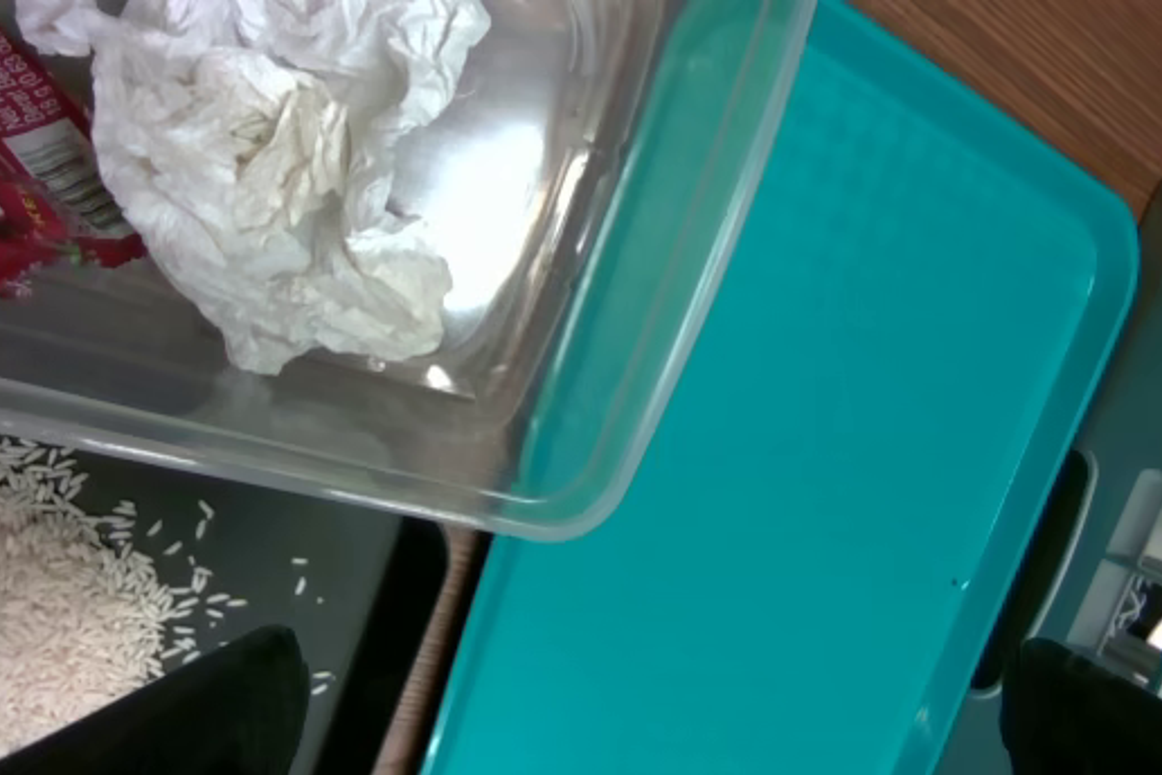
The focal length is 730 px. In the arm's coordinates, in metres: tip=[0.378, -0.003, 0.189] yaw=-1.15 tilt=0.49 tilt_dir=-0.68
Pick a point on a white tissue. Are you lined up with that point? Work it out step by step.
White tissue: pixel (262, 93)
Where the gripper would land: (425, 379)
Error right in the image ≈ -0.043 m
Error up in the image ≈ 0.086 m
Image right, in the arm's axes = (cos(yaw), sin(yaw)) = (cos(-1.15), sin(-1.15)) = (0.408, -0.913)
Image up, in the arm's axes = (-sin(yaw), cos(yaw)) = (0.913, 0.408)
Move = error right × image right + error up × image up = -0.043 × (0.408, -0.913) + 0.086 × (0.913, 0.408) = (0.061, 0.074) m
Target = tip + move = (0.378, -0.003) + (0.061, 0.074) = (0.439, 0.071) m
Length of the move = √(0.061² + 0.074²) = 0.096 m
Lined up (within 0.02 m)? 0.096 ≥ 0.02, so no
